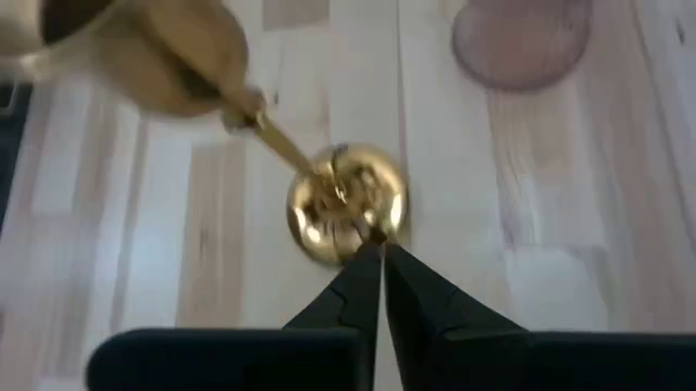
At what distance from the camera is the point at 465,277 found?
0.561ft

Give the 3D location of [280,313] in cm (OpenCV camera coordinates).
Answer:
(-3.6, 6.1, 18.6)

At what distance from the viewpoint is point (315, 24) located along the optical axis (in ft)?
0.733

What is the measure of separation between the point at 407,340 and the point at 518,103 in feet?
0.513

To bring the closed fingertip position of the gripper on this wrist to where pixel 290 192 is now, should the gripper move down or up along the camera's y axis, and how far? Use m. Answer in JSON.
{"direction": "up", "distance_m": 0.021}

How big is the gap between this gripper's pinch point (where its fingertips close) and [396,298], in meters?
0.028

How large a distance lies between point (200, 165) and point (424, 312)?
7.53 inches

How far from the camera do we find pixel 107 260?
21.7cm

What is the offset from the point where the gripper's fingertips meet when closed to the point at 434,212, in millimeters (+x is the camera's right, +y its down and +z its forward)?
(33, -11, 72)

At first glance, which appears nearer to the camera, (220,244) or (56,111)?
(220,244)

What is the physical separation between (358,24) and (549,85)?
11.5cm

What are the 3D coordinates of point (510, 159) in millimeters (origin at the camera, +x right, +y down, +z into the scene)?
(82, -20, 179)

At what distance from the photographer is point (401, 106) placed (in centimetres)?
19.8

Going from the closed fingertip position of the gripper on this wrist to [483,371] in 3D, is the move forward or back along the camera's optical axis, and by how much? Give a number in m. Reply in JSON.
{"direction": "back", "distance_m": 0.067}

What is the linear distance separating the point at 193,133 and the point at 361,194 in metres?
0.122

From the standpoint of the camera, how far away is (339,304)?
0.066 m

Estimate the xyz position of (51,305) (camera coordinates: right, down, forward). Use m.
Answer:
(-0.185, 0.067, 0.218)

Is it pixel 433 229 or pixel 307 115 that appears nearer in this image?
pixel 433 229

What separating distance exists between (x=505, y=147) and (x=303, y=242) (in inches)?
4.50

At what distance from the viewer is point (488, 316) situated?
6.2 centimetres

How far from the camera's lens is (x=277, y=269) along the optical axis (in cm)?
19.2

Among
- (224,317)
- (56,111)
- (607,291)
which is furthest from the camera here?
(56,111)

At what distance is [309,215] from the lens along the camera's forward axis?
18.2cm

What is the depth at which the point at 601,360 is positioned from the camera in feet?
0.115

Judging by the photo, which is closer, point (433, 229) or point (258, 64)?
point (433, 229)

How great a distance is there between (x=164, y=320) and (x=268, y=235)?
7.7 centimetres

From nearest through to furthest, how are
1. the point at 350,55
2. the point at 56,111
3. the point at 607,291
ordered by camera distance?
1. the point at 607,291
2. the point at 350,55
3. the point at 56,111
